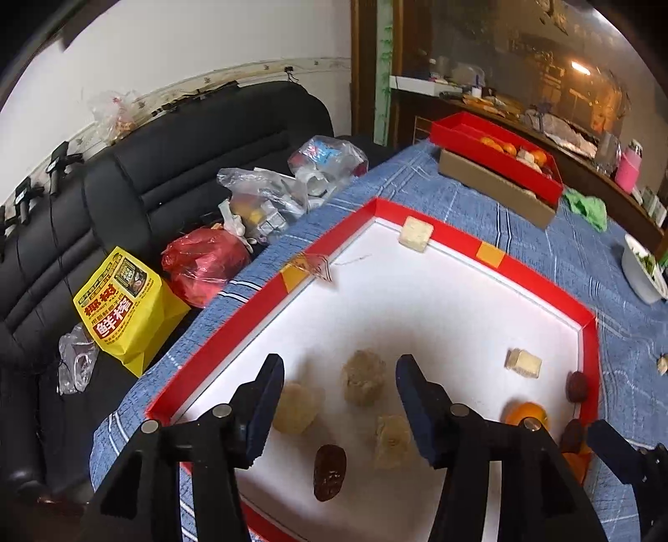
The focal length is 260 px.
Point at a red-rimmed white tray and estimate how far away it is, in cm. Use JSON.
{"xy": [459, 246], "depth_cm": 21.9}
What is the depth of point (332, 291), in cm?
19.6
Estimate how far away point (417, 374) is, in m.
0.102
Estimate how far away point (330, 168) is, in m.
0.766
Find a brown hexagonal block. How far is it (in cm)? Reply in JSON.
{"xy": [363, 382], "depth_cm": 13.1}
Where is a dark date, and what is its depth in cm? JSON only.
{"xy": [330, 471], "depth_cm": 10.4}
